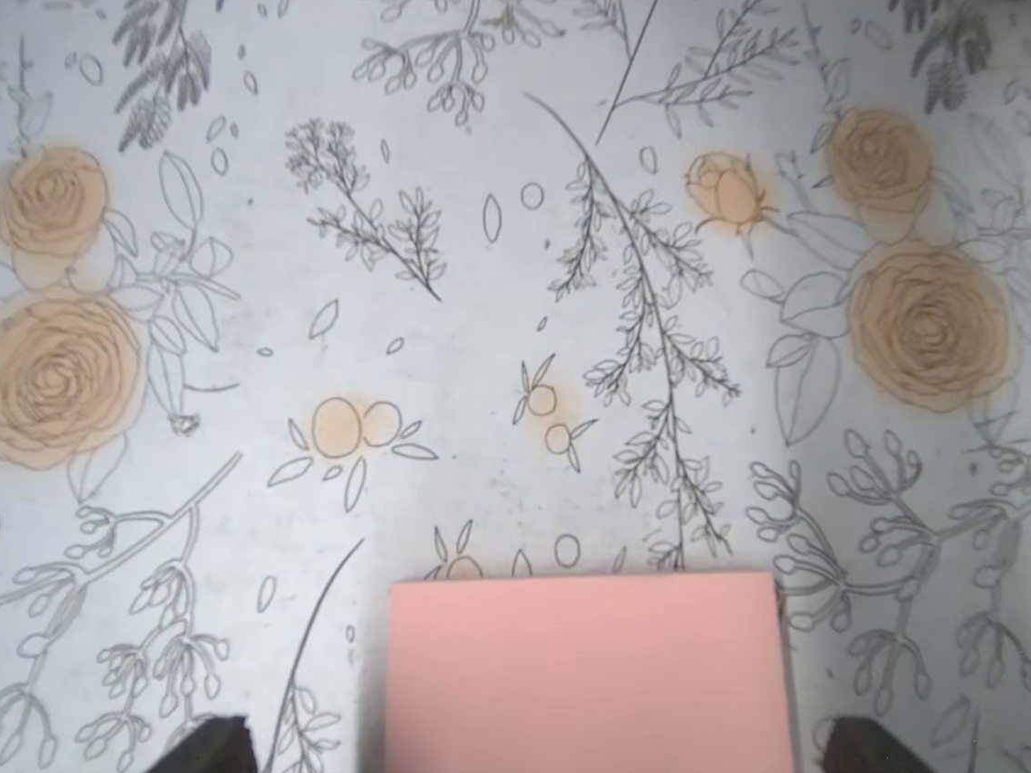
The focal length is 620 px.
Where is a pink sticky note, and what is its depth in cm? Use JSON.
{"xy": [586, 746], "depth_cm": 11.8}
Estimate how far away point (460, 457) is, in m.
0.138
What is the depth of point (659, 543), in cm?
13.5
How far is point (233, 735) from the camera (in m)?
0.091
